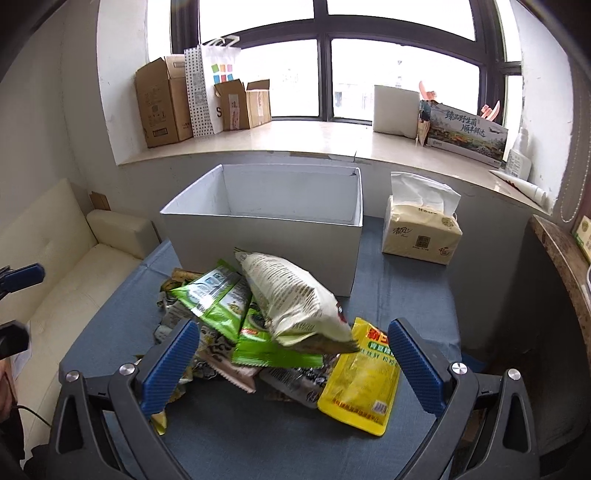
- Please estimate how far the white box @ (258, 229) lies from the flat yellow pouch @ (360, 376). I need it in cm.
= 20.7
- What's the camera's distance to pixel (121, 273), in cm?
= 75.4
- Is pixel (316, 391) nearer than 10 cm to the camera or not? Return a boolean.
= false
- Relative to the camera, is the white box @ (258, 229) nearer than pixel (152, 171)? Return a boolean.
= true
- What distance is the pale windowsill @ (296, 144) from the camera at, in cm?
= 51.3
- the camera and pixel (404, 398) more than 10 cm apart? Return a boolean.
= true
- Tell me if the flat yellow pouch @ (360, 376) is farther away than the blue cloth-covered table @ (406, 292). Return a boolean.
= false
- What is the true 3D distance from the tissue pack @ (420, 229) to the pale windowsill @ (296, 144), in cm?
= 35.7
